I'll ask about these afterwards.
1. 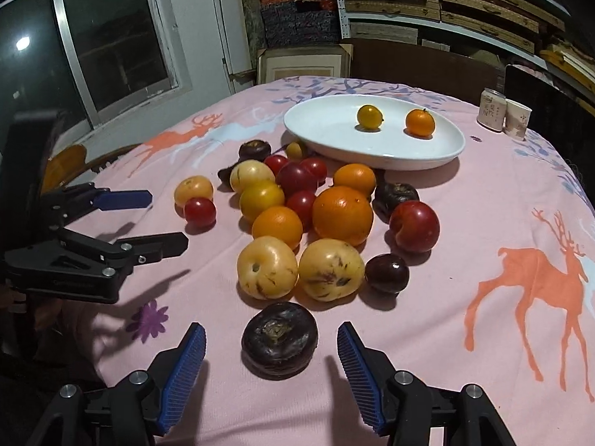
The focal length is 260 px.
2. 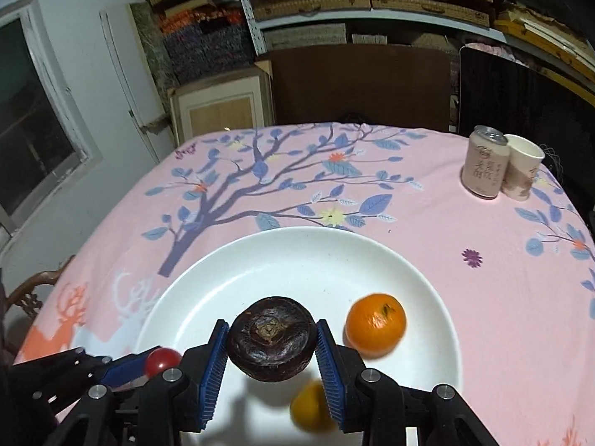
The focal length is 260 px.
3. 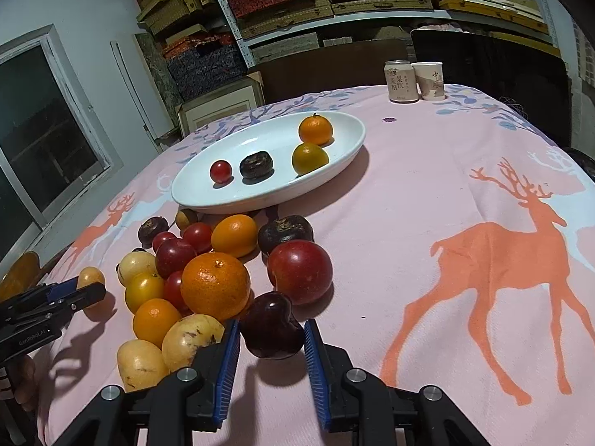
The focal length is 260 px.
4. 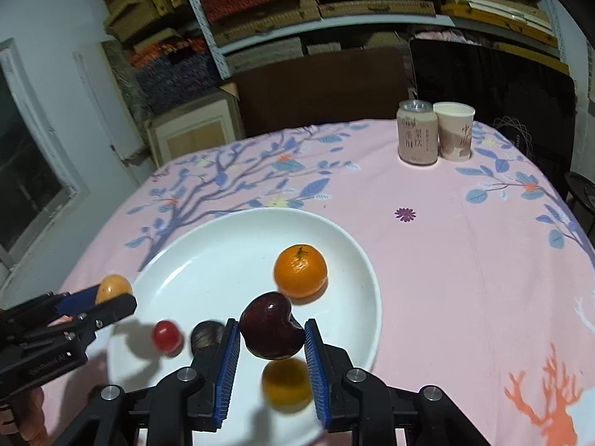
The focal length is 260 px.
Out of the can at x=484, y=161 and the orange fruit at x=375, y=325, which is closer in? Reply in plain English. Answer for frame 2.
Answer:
Pretty sure it's the orange fruit.
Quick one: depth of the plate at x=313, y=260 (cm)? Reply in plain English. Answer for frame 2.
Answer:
Maybe 24.1 cm.
